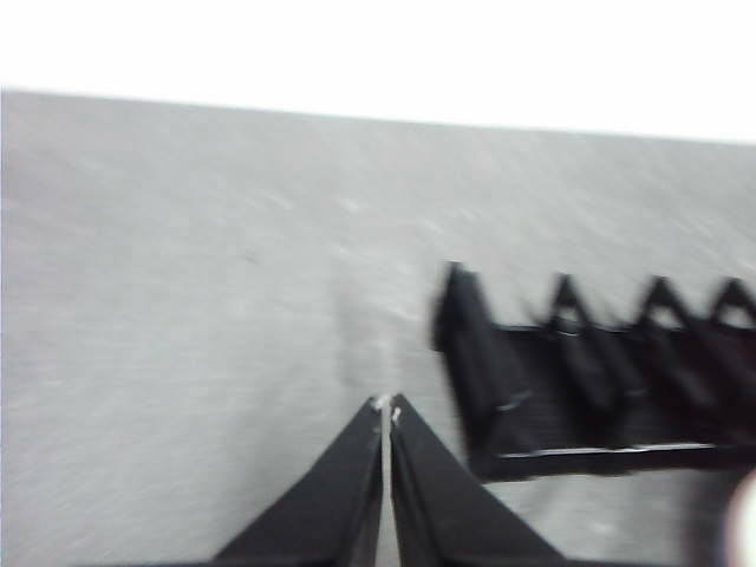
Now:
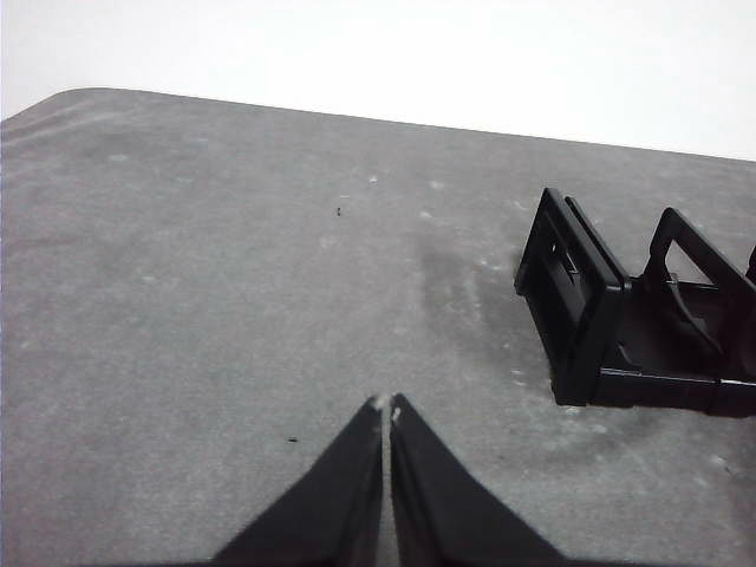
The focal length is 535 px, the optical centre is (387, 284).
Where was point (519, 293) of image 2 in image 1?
[435, 349]
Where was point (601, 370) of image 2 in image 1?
[504, 456]
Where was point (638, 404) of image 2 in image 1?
[541, 474]
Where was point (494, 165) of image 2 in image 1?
[411, 172]
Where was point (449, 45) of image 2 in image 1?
[358, 36]
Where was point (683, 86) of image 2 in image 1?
[595, 73]
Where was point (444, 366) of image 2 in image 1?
hidden
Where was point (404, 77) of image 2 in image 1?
[313, 70]
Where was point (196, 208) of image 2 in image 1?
[93, 271]
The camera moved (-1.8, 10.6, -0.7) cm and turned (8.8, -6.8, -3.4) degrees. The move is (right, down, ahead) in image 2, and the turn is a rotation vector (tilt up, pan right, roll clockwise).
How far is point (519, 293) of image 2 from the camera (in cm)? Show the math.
Same point in image 1: (435, 349)
Lens distortion: small
Without the rotation = (435, 349) rotated by (-8.8, 6.8, 3.4) degrees = (496, 442)
Parallax in y = 442 − 293 = 149 px
Pixels from centre = 442 − 284 = 158 px
Depth = (focal length × move down − pixels from centre × move ahead) / parallax = (535 × 10.6 − 158 × (-0.7)) / 149 = (5671 − (-110.6)) / 149 = 5781.6 / 149 = 38.8 cm
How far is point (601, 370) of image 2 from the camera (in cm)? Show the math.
Same point in image 1: (504, 456)
Lens distortion: small
Without the rotation = (504, 456) rotated by (-8.8, 6.8, 3.4) degrees = (569, 570)
Parallax in y = 570 − 370 = 200 px
Pixels from centre = 570 − 284 = 286 px
Depth = (focal length × move down − pixels from centre × move ahead) / parallax = (535 × 10.6 − 286 × (-0.7)) / 200 = (5671 − (-200.2)) / 200 = 5871.2 / 200 = 29.4 cm
